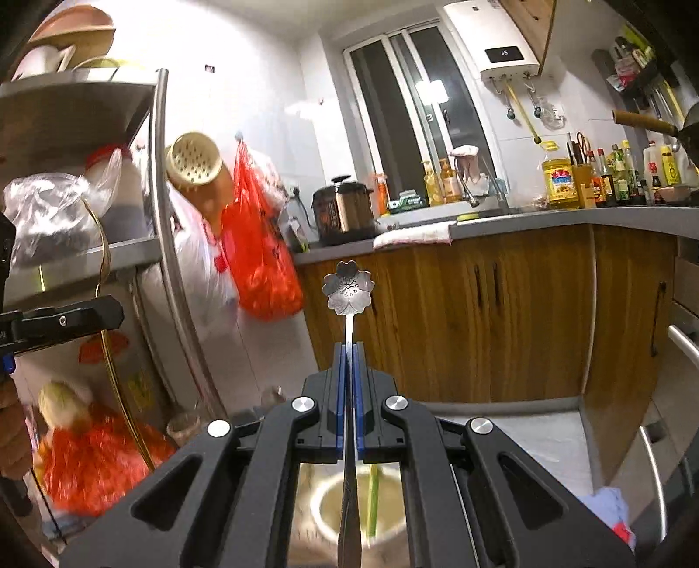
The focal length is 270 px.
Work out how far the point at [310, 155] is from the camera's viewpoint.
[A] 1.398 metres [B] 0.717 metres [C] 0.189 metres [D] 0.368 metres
[A] 1.398 metres
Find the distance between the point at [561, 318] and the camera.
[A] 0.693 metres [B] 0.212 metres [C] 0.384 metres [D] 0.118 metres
[A] 0.693 metres
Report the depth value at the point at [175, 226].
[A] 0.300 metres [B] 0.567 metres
[B] 0.567 metres
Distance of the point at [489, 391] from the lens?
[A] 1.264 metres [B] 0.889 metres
[B] 0.889 metres
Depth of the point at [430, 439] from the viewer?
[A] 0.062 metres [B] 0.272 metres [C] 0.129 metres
[A] 0.062 metres
